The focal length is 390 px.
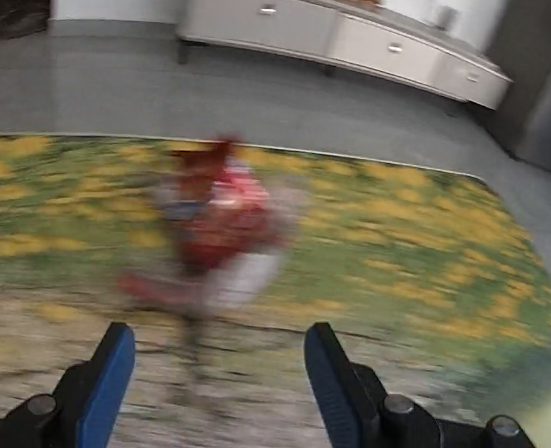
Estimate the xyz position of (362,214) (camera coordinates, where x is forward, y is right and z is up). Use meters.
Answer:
(0.315, 0.072, 0.008)

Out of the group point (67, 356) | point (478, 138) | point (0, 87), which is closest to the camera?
point (67, 356)

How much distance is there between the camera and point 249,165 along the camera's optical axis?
1.037 ft

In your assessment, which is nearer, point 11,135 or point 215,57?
point 11,135

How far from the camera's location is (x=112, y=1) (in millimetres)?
1417

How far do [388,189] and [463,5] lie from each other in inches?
84.36

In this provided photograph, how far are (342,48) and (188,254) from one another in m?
1.589

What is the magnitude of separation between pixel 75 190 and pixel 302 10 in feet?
4.742

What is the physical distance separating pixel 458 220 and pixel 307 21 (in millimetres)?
1358

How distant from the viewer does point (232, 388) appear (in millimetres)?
183

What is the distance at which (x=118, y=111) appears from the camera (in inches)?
43.74

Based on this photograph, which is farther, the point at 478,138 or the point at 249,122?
the point at 478,138

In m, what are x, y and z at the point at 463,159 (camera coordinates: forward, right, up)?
(1.640, 0.892, 0.302)

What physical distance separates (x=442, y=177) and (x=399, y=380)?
272 millimetres

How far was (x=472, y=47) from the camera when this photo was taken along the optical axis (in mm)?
1963

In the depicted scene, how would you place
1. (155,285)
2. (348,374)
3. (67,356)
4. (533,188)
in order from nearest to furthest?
(348,374) < (67,356) < (155,285) < (533,188)

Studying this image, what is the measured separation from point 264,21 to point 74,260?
1.454 m

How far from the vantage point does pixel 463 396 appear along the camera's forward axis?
216 millimetres

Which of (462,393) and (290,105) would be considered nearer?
(462,393)

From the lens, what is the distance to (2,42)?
1.291 metres

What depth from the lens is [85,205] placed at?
0.237m

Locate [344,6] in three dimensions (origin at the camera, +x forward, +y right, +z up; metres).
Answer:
(1.418, 0.319, 0.908)

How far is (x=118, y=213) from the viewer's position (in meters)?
0.240
